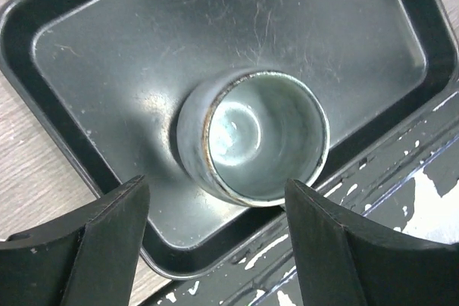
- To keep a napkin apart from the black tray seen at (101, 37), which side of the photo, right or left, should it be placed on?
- Right.
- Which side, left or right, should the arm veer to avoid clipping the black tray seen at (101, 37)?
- Right.
